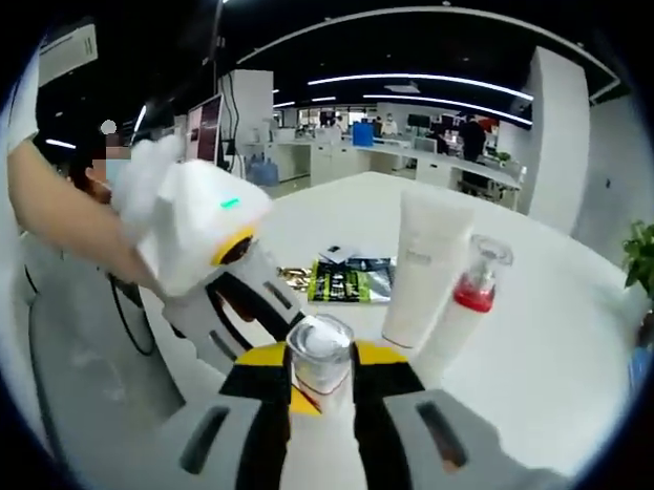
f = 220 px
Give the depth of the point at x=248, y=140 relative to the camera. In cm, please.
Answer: 394.3 cm from the camera.
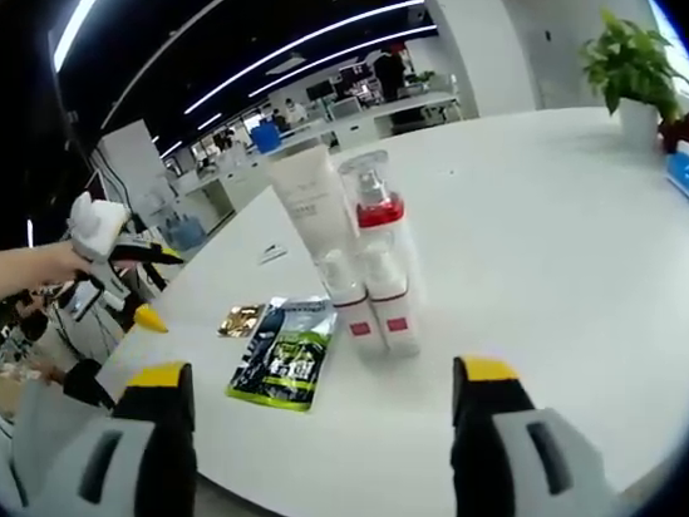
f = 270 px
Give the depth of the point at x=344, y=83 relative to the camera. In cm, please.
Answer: 403.7 cm from the camera.
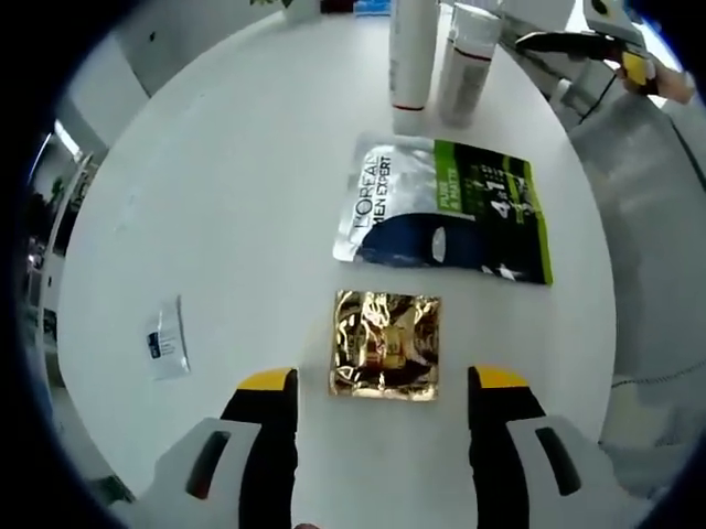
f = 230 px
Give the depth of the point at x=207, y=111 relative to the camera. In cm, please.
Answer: 21.4 cm from the camera.
